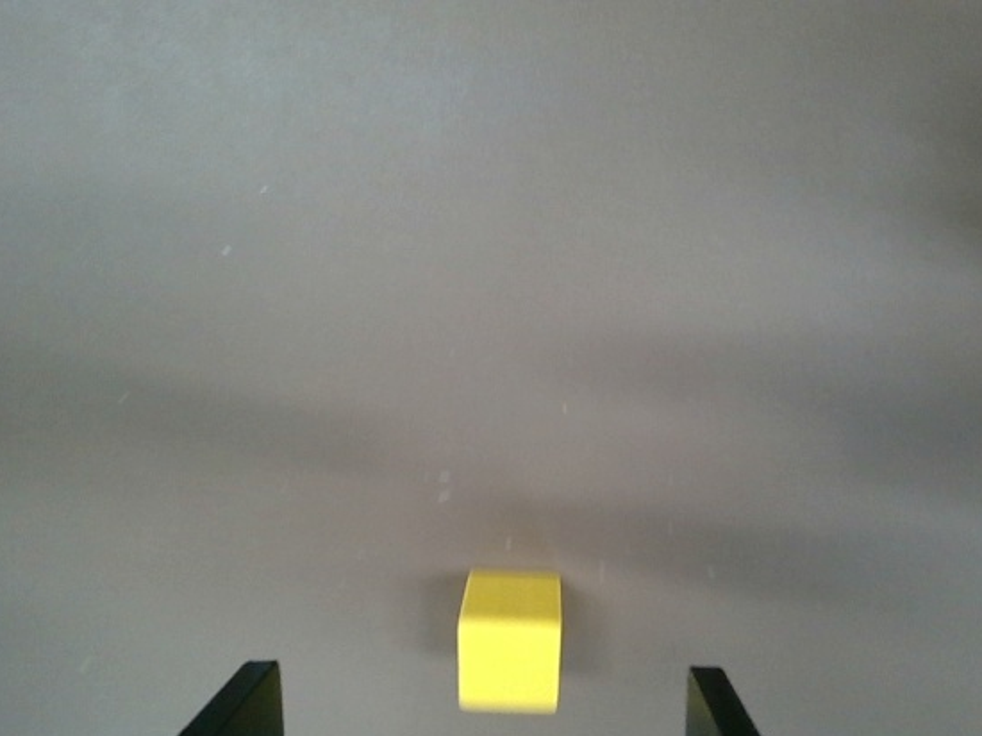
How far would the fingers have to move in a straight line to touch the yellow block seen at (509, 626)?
roughly 0.173 m

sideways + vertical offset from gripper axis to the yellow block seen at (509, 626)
left: 0.001 m, down: 0.053 m

